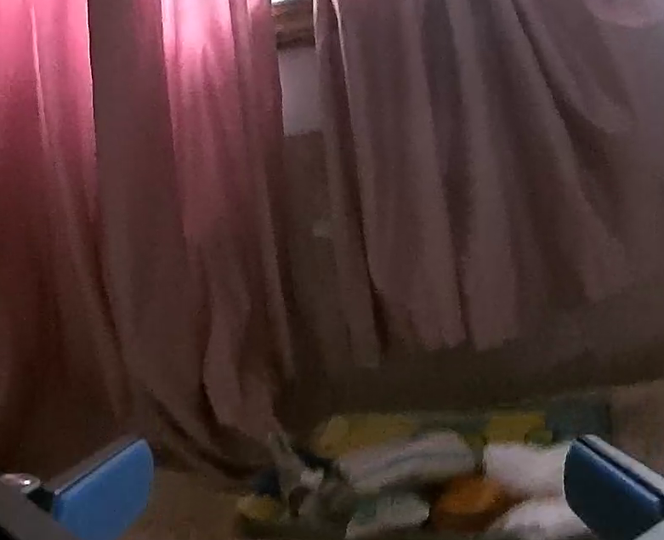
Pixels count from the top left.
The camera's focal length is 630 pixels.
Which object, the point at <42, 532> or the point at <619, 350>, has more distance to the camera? The point at <619, 350>.
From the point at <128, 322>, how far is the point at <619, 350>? 21.5 inches.
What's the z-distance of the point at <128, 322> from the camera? 27.2 inches.
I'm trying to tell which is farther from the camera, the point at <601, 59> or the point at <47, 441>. The point at <47, 441>.
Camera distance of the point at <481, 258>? 24.2 inches.
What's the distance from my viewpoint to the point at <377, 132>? 25.7 inches.
